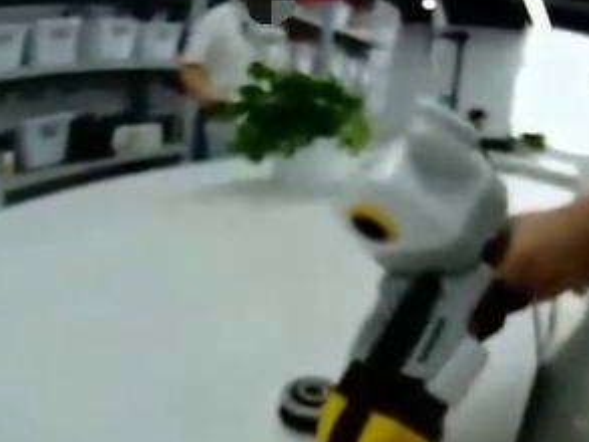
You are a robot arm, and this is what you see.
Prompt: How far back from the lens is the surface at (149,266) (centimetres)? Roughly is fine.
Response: It's about 53 cm away.

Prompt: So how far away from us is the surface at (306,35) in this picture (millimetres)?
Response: Roughly 3556 mm from the viewpoint.

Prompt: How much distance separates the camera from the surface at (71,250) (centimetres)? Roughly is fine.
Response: The surface at (71,250) sits about 61 cm away.

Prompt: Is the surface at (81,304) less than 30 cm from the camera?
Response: No

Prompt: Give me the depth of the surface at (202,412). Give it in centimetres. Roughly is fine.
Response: 26 cm from the camera.

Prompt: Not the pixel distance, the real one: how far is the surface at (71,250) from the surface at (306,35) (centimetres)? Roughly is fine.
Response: 342 cm or so.

